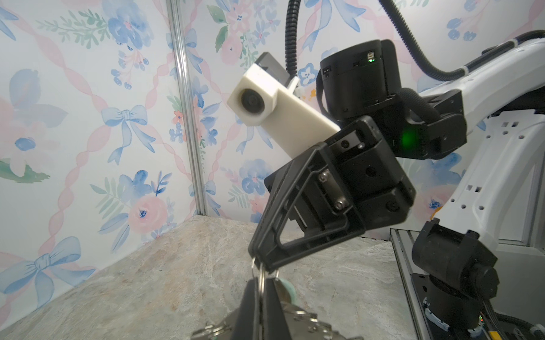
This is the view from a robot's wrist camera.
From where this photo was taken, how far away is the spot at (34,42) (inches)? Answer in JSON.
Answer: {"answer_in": 16.9}
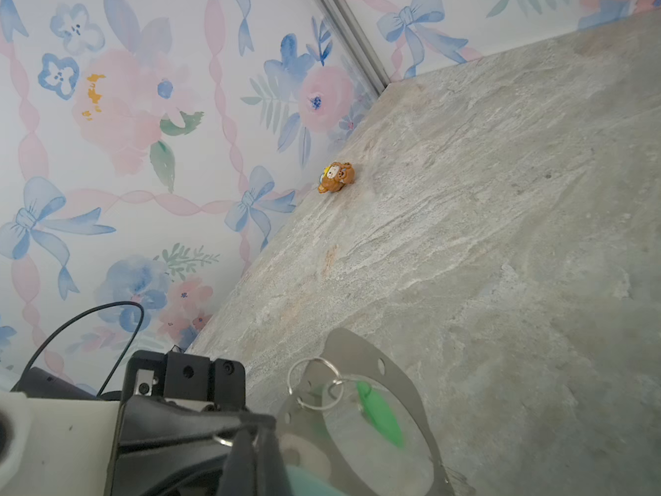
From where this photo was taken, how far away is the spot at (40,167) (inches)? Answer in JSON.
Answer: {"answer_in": 18.9}
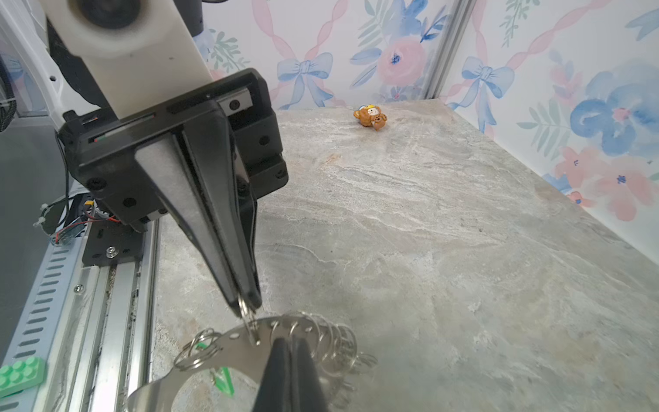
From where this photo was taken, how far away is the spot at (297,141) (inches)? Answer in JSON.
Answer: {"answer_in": 23.9}
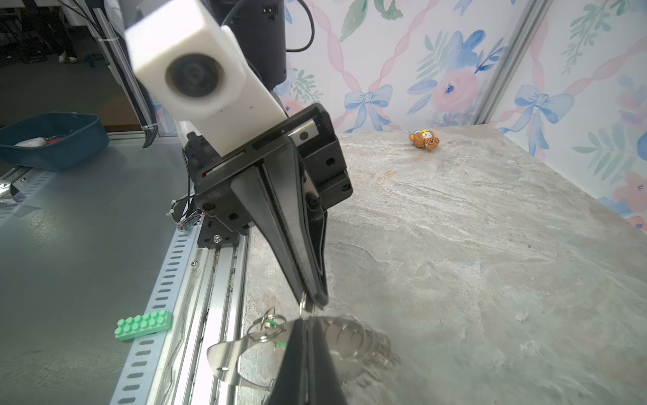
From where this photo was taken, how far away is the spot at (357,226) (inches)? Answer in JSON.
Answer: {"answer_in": 16.8}
